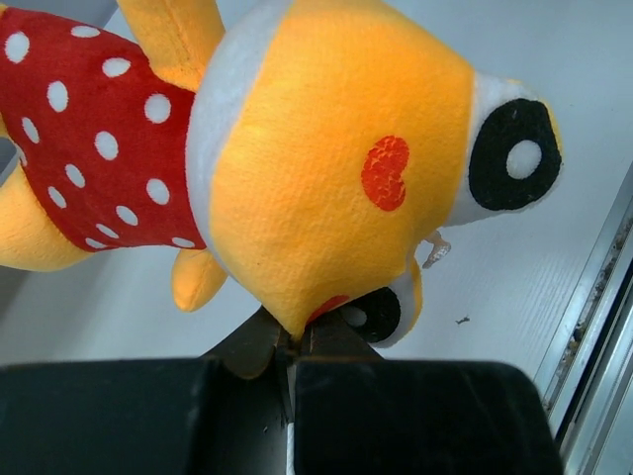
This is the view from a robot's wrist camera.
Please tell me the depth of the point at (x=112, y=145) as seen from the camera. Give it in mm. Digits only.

121

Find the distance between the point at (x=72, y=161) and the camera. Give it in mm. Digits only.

127

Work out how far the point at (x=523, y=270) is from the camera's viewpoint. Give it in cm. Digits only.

34.9

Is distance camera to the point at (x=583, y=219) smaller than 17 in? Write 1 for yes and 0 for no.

1

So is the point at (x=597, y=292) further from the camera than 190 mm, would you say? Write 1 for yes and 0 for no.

1

